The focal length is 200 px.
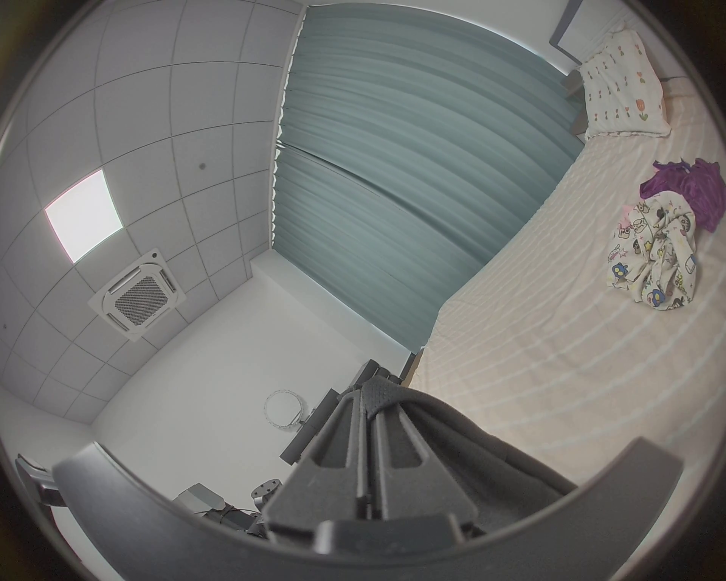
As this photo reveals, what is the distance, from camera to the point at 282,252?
308.3 centimetres

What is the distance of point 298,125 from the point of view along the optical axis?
5.382 feet

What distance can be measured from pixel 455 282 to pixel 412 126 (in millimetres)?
1458

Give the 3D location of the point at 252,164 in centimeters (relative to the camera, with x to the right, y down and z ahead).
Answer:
(-128.0, -147.2, 185.3)

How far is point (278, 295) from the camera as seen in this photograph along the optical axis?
2.952 m

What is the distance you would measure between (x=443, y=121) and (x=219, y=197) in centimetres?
230.7

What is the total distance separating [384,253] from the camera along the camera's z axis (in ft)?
6.912

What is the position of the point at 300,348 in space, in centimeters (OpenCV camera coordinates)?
(-89.8, 83.6, 269.5)

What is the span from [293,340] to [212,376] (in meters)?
1.251

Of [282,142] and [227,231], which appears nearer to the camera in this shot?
[282,142]

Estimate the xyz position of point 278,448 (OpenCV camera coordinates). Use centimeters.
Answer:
(-103.0, 192.3, 188.5)

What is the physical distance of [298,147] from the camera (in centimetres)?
181.8

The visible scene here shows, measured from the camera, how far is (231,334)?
250.1cm

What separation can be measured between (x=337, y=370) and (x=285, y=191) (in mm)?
2543

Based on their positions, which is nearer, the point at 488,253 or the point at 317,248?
the point at 488,253

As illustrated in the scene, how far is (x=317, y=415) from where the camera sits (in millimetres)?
2008

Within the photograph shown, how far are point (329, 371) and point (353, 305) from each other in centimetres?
101.8

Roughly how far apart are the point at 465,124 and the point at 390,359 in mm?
2789

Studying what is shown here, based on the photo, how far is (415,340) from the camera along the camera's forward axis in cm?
269.9

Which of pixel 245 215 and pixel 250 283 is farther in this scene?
pixel 250 283

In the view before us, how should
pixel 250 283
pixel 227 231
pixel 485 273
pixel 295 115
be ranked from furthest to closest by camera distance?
1. pixel 250 283
2. pixel 227 231
3. pixel 295 115
4. pixel 485 273

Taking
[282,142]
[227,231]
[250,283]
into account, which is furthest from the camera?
[250,283]

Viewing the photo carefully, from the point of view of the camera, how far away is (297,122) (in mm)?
1625
